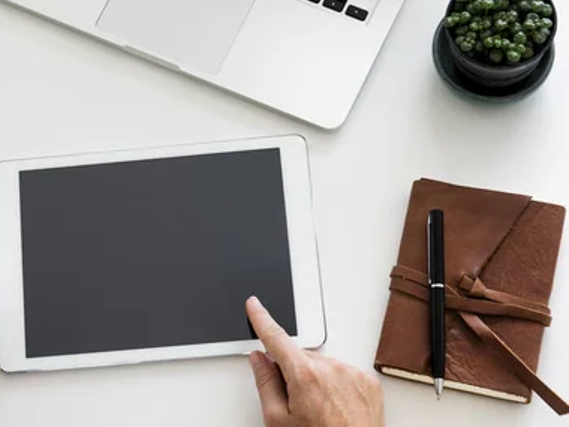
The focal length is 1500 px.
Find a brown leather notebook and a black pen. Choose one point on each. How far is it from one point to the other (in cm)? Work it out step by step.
Brown leather notebook: at (475, 291), depth: about 111.5 cm
Black pen: at (437, 297), depth: about 112.0 cm
Difference across the image: about 2.7 cm
Depth difference = 112.0 - 111.5 = 0.5 cm
Total distance = sqrt(difference across the image^2 + depth difference^2) = sqrt(2.7^2 + 0.5^2) = 2.7 cm
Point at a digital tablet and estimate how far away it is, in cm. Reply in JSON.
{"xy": [151, 253], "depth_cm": 116.3}
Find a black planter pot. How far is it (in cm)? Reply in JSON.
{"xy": [499, 69], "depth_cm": 111.2}
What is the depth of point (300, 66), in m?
1.181
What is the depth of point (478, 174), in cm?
116.3
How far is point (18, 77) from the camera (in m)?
1.227
